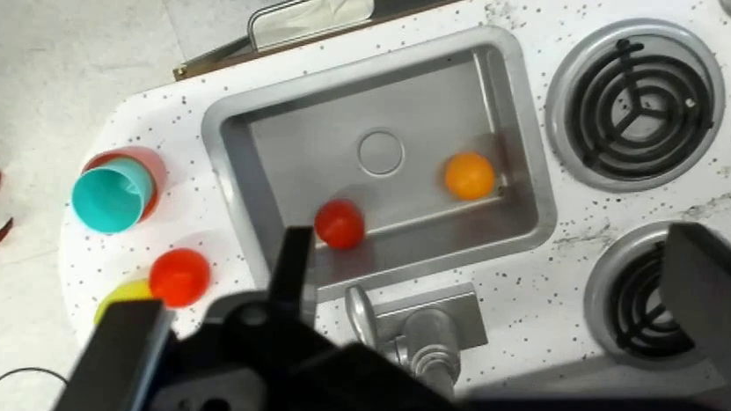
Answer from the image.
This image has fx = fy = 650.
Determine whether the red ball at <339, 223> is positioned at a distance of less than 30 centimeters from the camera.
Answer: Nope
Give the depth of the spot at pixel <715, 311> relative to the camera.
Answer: About 12.8 centimeters
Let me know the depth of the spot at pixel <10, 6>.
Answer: About 101.6 centimeters
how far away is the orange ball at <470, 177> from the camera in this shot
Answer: About 54.1 centimeters
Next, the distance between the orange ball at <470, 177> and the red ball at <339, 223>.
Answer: About 11.9 centimeters
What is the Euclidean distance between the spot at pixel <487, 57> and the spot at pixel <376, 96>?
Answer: About 10.1 centimeters
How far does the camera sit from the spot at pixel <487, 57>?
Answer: About 52.0 centimeters
